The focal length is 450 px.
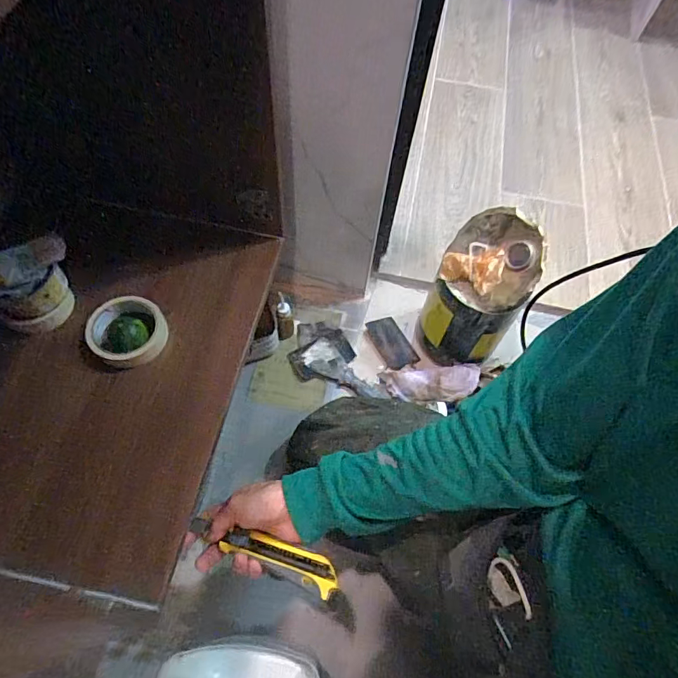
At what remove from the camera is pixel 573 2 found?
2029 mm

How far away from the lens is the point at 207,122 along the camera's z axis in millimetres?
565

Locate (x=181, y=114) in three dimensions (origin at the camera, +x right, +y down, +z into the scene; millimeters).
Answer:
(-187, -264, 549)

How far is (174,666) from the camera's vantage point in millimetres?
461

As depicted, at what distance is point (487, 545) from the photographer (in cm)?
45.3

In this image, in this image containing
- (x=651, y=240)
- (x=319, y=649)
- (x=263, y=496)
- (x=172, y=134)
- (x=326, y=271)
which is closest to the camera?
(x=263, y=496)

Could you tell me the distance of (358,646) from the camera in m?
0.637

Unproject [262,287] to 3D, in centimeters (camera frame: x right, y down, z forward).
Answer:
(-12.9, -8.4, 76.5)

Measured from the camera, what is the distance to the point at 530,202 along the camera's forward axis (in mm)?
1173

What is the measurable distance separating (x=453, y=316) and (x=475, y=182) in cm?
56.0

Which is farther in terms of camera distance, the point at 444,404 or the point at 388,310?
the point at 388,310

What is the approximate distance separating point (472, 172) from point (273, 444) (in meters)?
0.875

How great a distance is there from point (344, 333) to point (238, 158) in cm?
41.5

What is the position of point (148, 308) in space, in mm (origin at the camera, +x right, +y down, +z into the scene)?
(-259, -39, 606)

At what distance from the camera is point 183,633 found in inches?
24.67

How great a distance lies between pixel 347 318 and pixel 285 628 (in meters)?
0.572

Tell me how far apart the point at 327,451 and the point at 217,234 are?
14.46 inches

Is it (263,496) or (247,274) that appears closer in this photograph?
(263,496)

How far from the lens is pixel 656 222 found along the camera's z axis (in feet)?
3.746

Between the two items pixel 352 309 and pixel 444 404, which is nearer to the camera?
pixel 444 404

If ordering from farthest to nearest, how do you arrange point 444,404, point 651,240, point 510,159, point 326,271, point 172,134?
point 510,159, point 651,240, point 326,271, point 444,404, point 172,134

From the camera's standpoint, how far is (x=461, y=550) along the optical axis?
0.468 m

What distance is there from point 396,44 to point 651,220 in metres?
0.839
